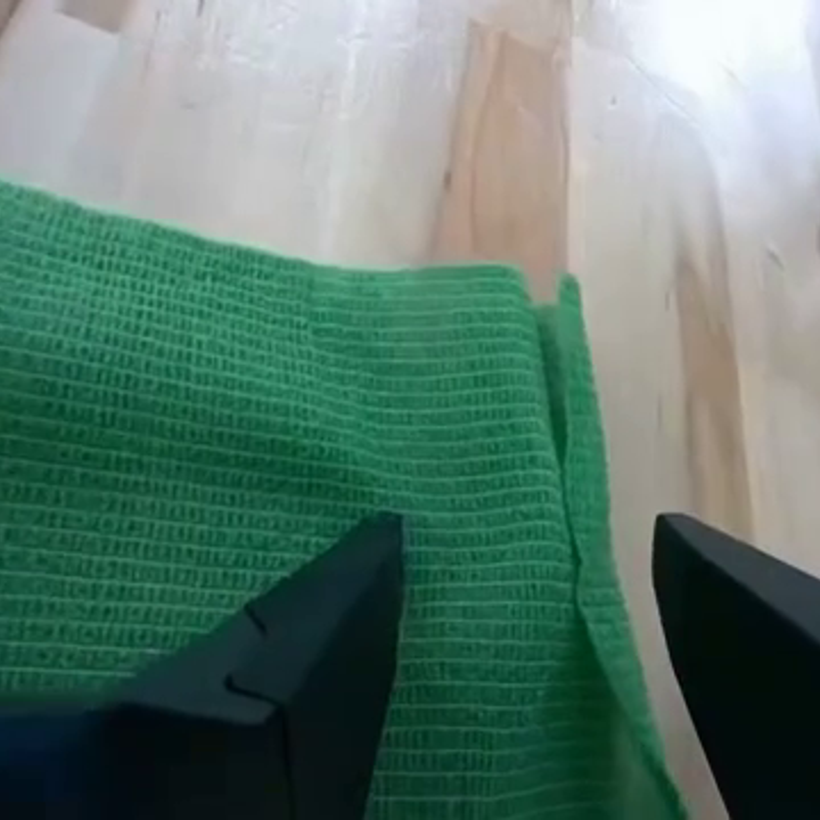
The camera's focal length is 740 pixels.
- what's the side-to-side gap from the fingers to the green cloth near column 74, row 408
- Left 5.9cm
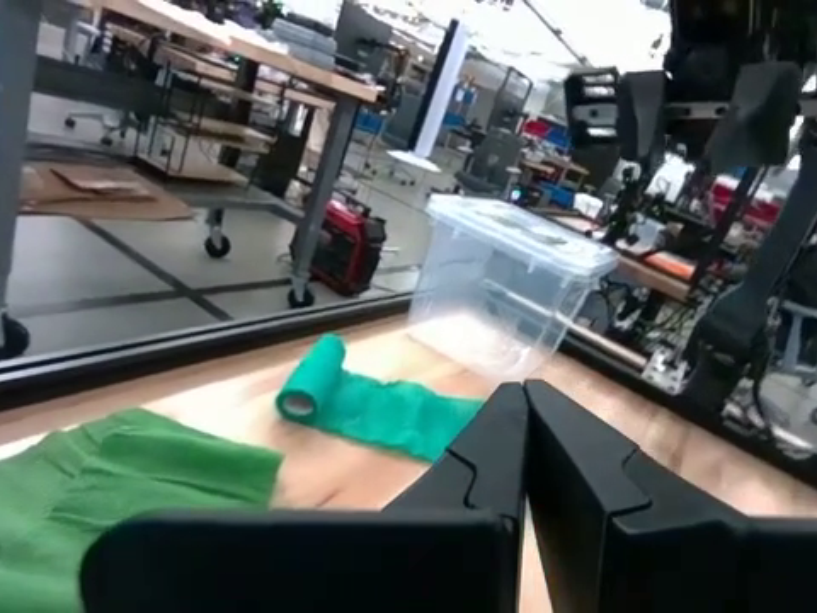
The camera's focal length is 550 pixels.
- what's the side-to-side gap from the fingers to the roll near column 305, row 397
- Left 13.5cm
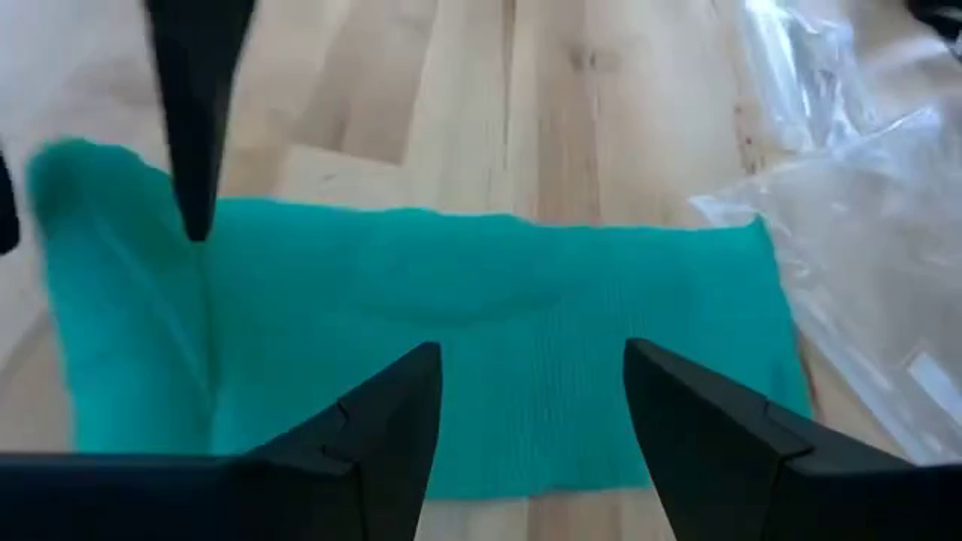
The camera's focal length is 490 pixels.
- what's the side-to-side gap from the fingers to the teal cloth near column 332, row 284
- Left 6.3cm
